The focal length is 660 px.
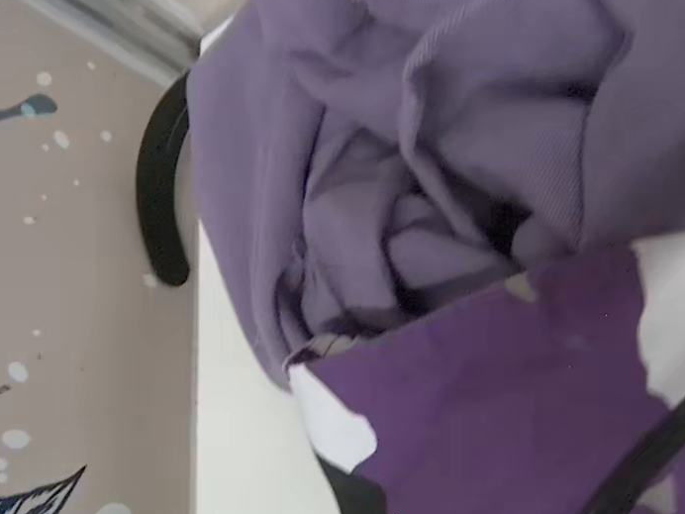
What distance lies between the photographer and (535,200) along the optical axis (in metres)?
0.218

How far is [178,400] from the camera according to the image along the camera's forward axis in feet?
1.637

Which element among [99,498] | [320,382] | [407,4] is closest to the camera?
[320,382]

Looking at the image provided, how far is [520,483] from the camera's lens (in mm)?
185

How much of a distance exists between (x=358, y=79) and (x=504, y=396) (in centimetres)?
16.3

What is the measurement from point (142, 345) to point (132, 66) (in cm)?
21.0

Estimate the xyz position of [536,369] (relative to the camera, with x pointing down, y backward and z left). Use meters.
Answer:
(0.033, -0.197, -0.060)

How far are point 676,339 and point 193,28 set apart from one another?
490 mm

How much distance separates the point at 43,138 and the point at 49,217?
0.052 metres

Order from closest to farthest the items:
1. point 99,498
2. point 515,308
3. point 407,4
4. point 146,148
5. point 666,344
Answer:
point 666,344 → point 515,308 → point 407,4 → point 99,498 → point 146,148

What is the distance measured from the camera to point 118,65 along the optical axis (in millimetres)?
558

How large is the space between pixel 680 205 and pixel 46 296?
390 millimetres

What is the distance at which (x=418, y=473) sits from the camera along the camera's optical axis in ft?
0.678

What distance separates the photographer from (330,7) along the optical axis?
0.943 feet

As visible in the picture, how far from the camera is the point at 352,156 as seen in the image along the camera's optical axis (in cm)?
32.2

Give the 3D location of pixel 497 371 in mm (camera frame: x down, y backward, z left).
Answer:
(34, -201, -49)

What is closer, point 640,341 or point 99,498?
point 640,341

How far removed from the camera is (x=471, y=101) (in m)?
0.244

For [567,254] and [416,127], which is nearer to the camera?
[567,254]

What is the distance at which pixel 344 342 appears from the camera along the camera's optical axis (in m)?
0.292

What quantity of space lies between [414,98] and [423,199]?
48 mm

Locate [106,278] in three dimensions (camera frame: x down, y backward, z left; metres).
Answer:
(0.018, -0.490, 0.163)

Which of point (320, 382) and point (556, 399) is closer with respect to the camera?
point (556, 399)
